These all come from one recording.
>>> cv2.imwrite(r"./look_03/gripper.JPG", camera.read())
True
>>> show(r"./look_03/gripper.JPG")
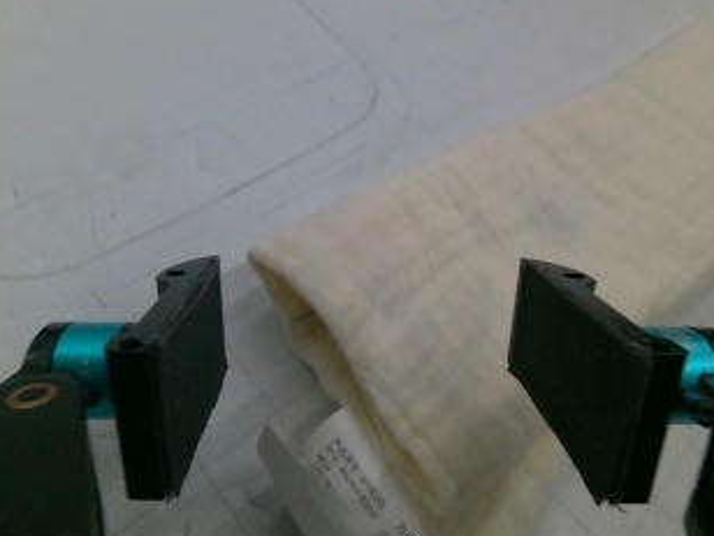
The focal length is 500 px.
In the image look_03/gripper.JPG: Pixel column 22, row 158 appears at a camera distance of 13.1 cm.
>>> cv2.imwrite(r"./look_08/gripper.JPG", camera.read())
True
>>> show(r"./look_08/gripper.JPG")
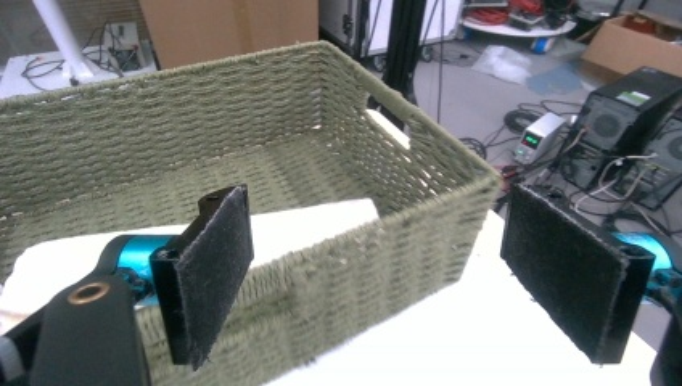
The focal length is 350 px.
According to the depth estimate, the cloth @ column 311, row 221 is 31.7 cm from the camera.
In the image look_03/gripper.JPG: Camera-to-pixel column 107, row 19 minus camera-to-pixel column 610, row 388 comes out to 9.3 cm.
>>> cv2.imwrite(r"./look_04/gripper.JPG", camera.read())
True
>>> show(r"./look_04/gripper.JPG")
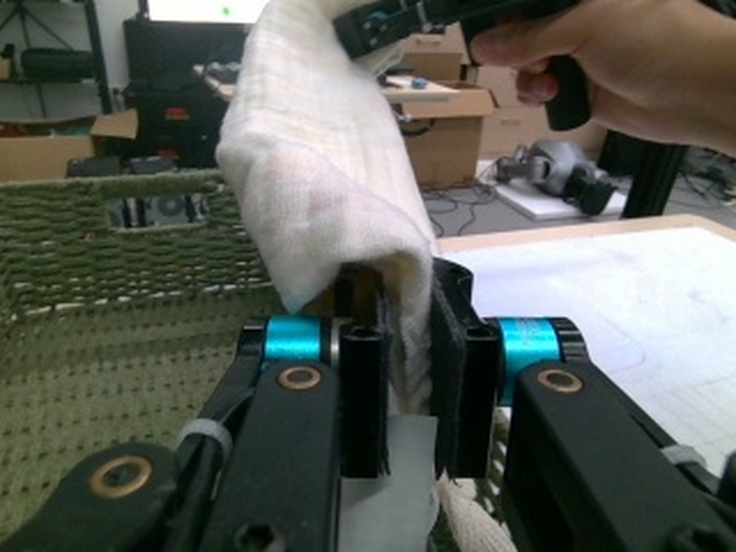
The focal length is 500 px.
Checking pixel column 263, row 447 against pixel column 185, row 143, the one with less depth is pixel column 263, row 447.
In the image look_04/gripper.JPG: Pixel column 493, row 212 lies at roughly 250.4 cm from the camera.
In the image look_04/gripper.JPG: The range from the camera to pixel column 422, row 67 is 257.8 cm.
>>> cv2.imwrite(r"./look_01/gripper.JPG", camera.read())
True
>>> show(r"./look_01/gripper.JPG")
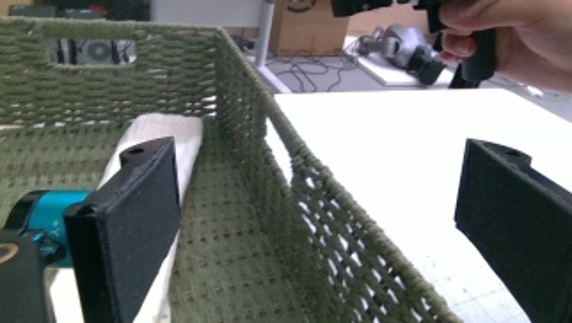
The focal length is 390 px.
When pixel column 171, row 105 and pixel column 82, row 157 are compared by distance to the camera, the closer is pixel column 82, row 157.
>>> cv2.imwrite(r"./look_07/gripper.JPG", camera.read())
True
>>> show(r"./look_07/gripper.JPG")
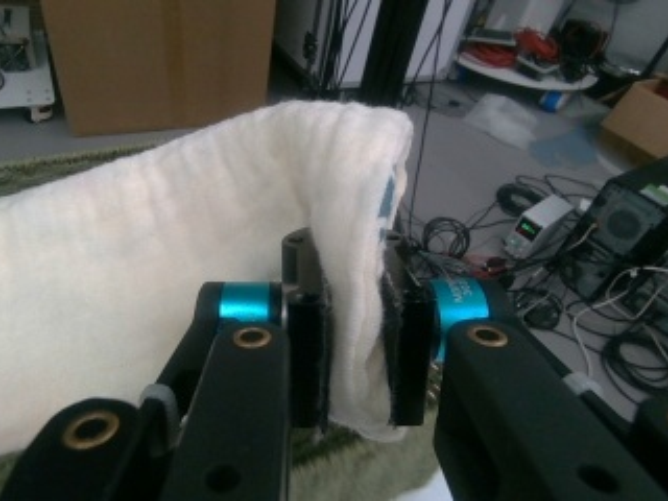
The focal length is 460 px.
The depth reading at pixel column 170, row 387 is 6.6 cm.
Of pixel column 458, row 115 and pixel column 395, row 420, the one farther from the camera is pixel column 458, row 115.
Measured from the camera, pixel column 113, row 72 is 148.8 cm away.
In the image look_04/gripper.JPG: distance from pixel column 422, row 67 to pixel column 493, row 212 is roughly 83.6 cm
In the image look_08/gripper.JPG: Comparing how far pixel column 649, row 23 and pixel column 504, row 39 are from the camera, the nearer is pixel column 649, row 23.
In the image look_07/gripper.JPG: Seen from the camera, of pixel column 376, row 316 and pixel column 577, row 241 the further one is pixel column 577, row 241.
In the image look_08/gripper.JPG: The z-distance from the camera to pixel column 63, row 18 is 152.3 cm.
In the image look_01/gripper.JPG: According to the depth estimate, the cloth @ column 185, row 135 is 38.5 cm from the camera.
